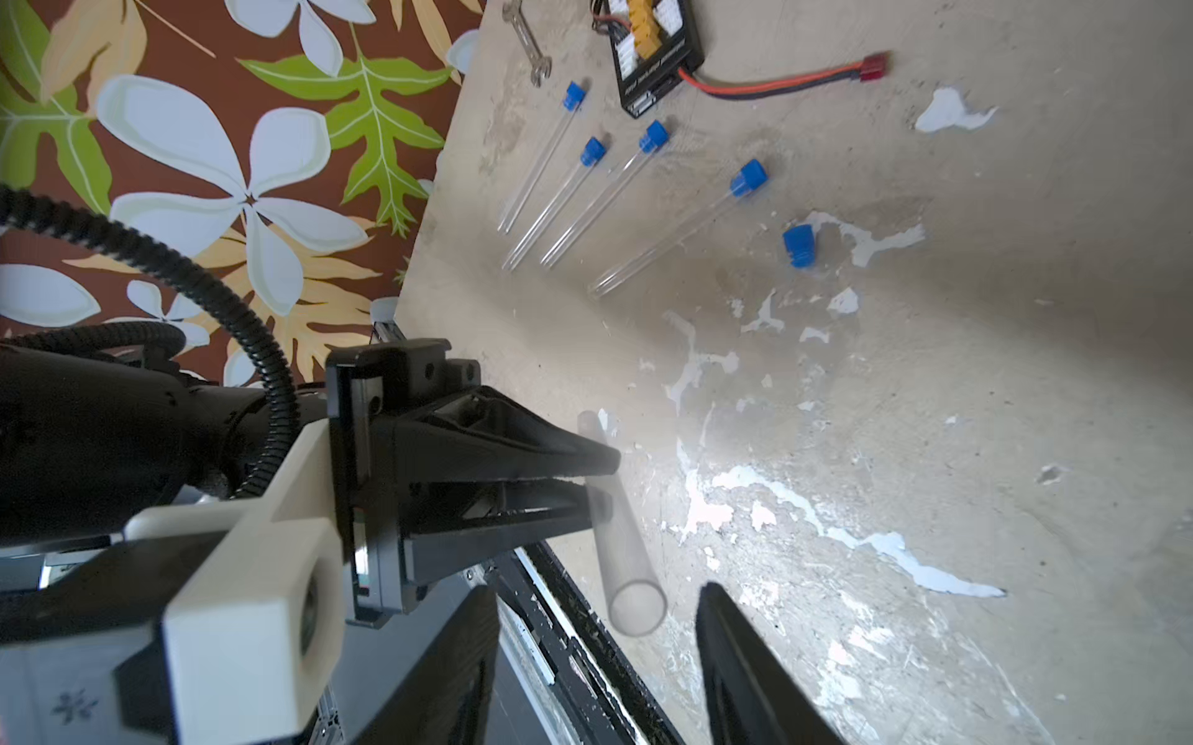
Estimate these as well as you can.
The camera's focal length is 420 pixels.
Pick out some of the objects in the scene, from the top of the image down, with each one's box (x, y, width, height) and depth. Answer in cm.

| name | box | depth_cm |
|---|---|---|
| floral fabric | [0, 0, 482, 385] | 53.0 |
| black battery pack | [610, 0, 95, 119] | 33.1 |
| blue cap | [639, 120, 30, 33] | 32.2 |
| blue cap | [580, 137, 26, 30] | 36.8 |
| blue cap | [730, 160, 39, 37] | 26.7 |
| blue cap | [783, 224, 32, 44] | 24.4 |

